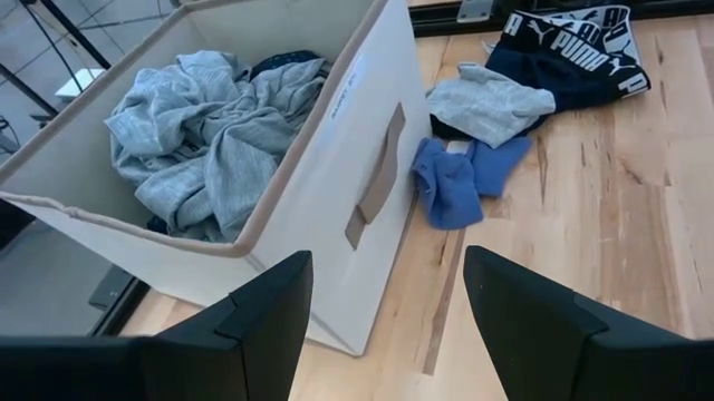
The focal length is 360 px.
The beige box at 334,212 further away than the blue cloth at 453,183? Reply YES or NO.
NO
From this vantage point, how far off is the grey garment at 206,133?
32.0 cm
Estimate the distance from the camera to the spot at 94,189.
35.1 cm
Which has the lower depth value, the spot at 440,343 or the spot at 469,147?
the spot at 440,343
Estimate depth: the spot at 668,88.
43.6 cm
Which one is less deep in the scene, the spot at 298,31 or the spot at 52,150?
the spot at 52,150
